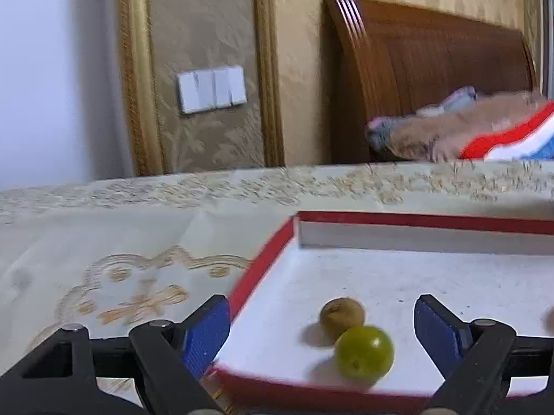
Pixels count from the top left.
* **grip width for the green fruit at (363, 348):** 1.3 in.
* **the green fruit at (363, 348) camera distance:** 8.3 in.
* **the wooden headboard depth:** 51.6 in.
